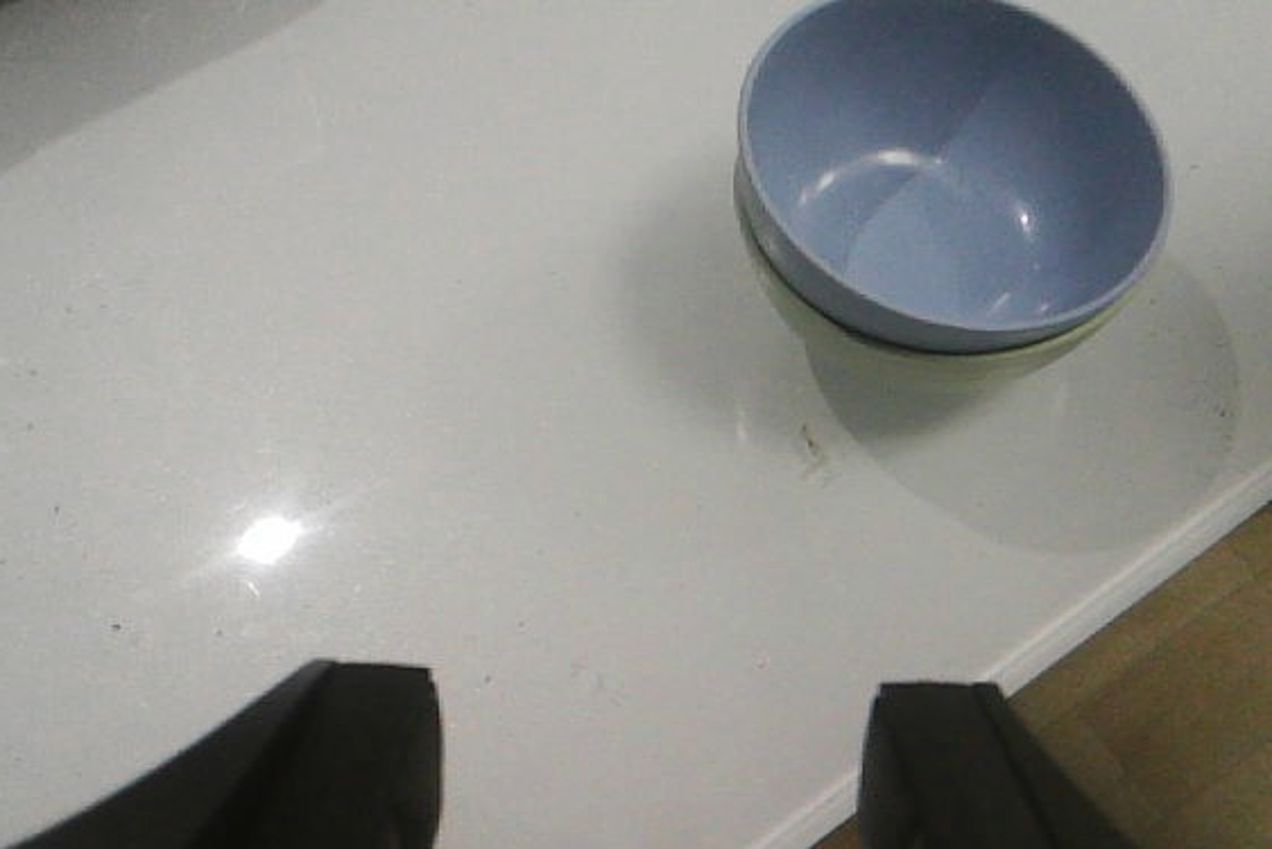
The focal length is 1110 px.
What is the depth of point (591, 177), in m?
0.430
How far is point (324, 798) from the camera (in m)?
0.092
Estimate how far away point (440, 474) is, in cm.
37.9
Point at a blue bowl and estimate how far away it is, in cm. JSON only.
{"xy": [956, 175], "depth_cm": 39.3}
